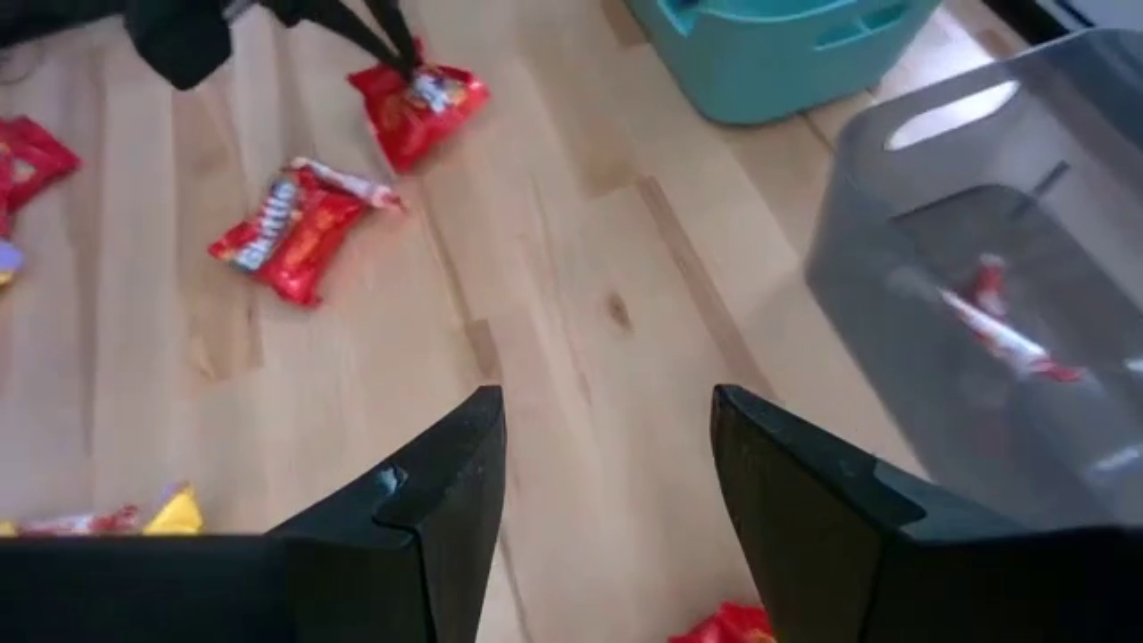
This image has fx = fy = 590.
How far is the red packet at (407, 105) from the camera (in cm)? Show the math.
Real span ≈ 6.2 cm
Endpoints: (371, 127), (465, 72)
Span in pixels = √((465 - 371)² + (127 - 72)²) = 109 px
Depth = focal length · real span / span in pixels = 590 · 6.2 / 109 = 33.6 cm
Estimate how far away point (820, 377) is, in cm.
25.5
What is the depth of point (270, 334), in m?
0.292
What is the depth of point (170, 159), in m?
0.354
